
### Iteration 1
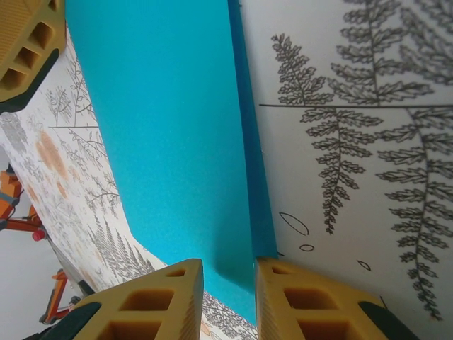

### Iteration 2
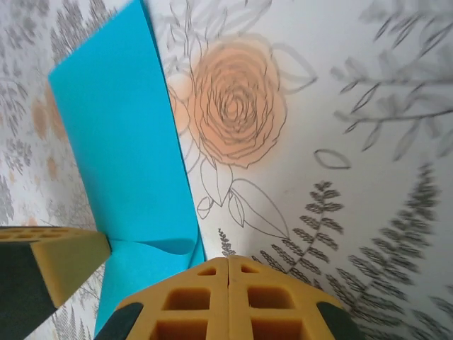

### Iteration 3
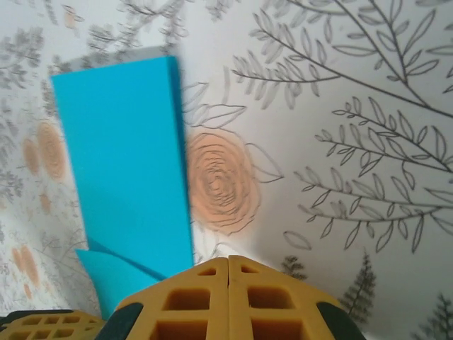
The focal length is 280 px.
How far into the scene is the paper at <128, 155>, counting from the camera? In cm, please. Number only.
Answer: 12.8
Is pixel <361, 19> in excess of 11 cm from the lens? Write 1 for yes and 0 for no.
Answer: 0
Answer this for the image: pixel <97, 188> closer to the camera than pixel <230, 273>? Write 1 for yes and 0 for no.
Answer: 0
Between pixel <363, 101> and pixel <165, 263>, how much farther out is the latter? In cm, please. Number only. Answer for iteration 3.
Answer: 6.6
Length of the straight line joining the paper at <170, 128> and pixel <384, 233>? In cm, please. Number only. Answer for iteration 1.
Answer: 7.3
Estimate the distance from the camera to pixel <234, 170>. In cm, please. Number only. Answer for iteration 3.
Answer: 9.7
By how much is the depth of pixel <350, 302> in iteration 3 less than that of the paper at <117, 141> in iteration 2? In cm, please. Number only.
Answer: 5.7
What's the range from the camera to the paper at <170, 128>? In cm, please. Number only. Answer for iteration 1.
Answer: 10.0
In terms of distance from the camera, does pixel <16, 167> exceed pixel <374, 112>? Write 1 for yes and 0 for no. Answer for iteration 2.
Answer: 1
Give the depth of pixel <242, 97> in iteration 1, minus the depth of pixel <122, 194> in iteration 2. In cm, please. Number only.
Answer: -7.4
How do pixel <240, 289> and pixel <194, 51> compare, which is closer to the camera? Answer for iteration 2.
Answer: pixel <240, 289>
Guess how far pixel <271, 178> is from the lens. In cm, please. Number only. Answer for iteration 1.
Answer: 7.9
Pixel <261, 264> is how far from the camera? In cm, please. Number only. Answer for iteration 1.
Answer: 8.4
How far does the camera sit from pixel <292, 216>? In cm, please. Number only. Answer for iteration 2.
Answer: 8.3
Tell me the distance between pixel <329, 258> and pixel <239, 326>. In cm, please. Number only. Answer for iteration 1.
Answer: 8.1
